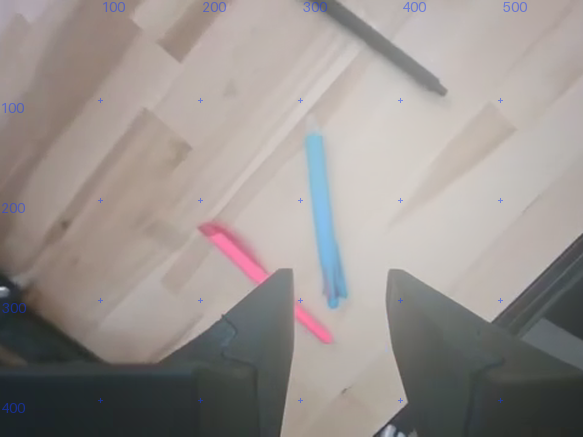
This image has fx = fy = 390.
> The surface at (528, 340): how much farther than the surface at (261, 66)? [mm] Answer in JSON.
{"result_mm": 48}
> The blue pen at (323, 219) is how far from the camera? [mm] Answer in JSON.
{"result_mm": 291}
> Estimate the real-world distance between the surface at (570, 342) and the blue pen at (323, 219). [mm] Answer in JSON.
{"result_mm": 247}
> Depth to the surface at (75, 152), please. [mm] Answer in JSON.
{"result_mm": 286}
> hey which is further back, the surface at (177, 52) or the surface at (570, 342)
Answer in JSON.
{"result": "surface at (570, 342)"}
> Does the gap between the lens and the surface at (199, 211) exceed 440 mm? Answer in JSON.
{"result": false}
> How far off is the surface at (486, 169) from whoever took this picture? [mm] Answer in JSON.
{"result_mm": 296}
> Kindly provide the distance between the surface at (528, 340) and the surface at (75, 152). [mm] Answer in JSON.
{"result_mm": 391}
